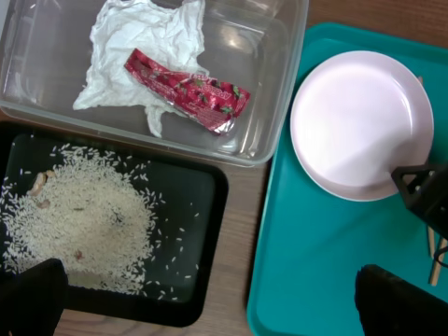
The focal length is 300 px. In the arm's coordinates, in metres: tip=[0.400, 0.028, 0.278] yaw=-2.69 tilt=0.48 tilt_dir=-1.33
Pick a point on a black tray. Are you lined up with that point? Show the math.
Black tray: at (191, 183)
Spot straight below the gripper: (187, 199)
Gap right in the picture ≈ 0.005 m
Gap up in the picture ≈ 0.019 m
Picture right, in the arm's axes = (cos(yaw), sin(yaw)) = (cos(-2.69), sin(-2.69)) = (-0.900, -0.436)
Picture up, in the arm's axes = (-sin(yaw), cos(yaw)) = (0.436, -0.900)
Move = gap right * picture right + gap up * picture up = 0.005 * (-0.900, -0.436) + 0.019 * (0.436, -0.900) = (0.004, -0.019) m
New position = tip + move = (0.400, 0.028) + (0.004, -0.019) = (0.404, 0.009) m
Distance to move = sqrt(0.004^2 + (-0.019)^2) = 0.019 m
Lined up (within 0.02 m)? 0.019 < 0.02, so yes
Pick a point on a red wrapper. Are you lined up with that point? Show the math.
Red wrapper: at (213, 101)
Spot straight below the gripper: (187, 199)
Gap right in the picture ≈ 0.025 m
Gap up in the picture ≈ 0.112 m
Picture right, in the arm's axes = (cos(yaw), sin(yaw)) = (cos(-2.69), sin(-2.69)) = (-0.900, -0.436)
Picture up, in the arm's axes = (-sin(yaw), cos(yaw)) = (0.436, -0.900)
Move = gap right * picture right + gap up * picture up = 0.025 * (-0.900, -0.436) + 0.112 * (0.436, -0.900) = (0.026, -0.112) m
New position = tip + move = (0.400, 0.028) + (0.026, -0.112) = (0.426, -0.084) m
Distance to move = sqrt(0.026^2 + (-0.112)^2) = 0.115 m
Lined up (within 0.02 m)? 0.115 >= 0.02, so no
